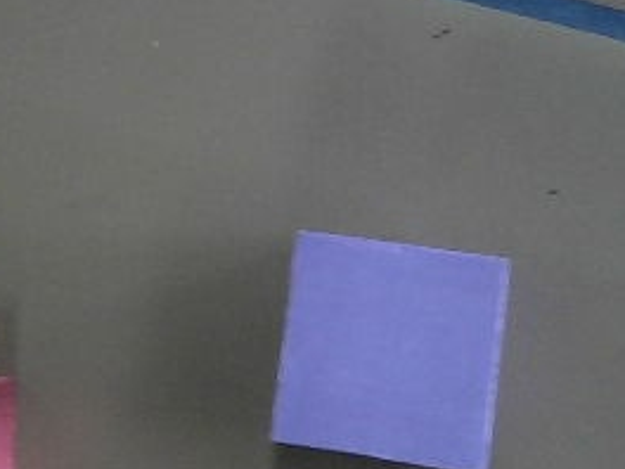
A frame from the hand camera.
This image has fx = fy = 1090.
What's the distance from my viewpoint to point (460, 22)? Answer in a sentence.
I'd estimate 14.4 inches.
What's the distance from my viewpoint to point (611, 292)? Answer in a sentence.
I'd estimate 13.9 inches.
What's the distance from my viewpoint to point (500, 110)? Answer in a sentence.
I'd estimate 14.2 inches.
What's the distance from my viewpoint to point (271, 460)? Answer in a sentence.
I'd estimate 14.5 inches.
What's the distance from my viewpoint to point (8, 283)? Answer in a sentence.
I'd estimate 15.2 inches.
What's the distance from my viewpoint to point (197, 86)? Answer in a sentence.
I'd estimate 14.9 inches.
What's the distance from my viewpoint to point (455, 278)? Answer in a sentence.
It's about 11.9 inches away.
